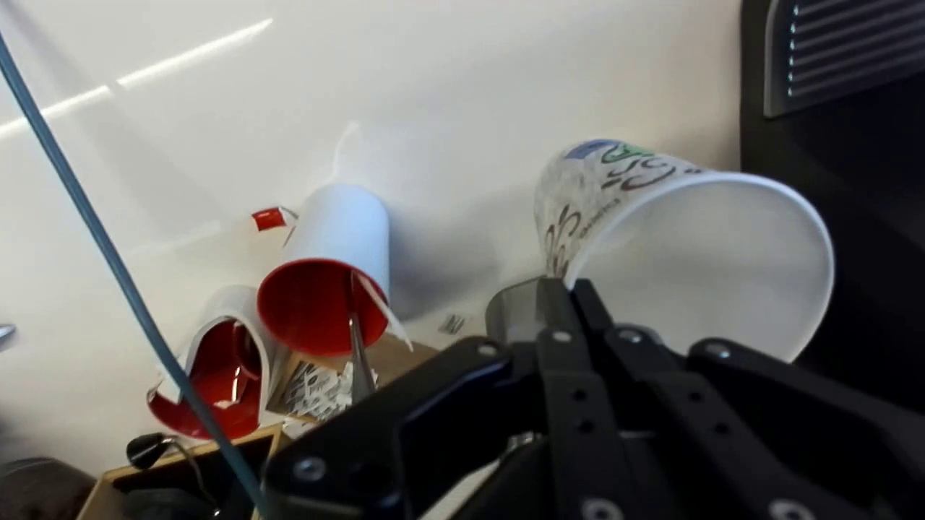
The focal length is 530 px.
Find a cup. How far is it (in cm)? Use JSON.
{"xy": [335, 246], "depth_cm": 35.5}
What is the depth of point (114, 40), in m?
0.36
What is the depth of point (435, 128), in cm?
40.5
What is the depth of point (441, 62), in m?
0.38
